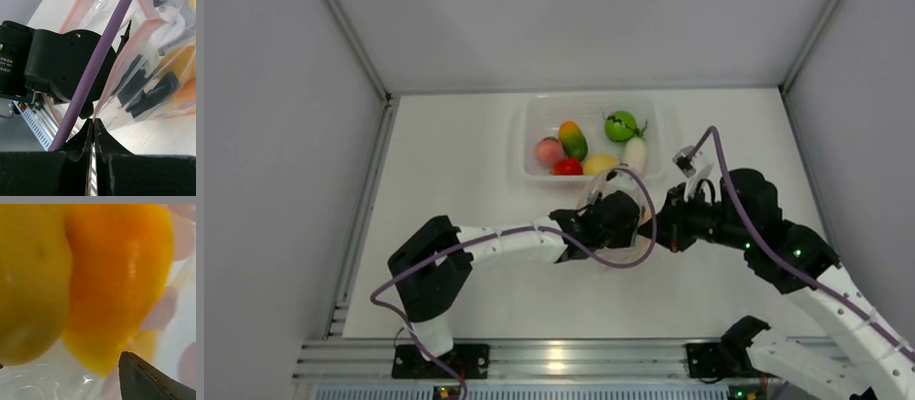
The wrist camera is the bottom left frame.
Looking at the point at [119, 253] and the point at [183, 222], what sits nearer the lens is the point at [119, 253].
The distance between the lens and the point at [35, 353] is 5 inches.
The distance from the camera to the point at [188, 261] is 9 inches.
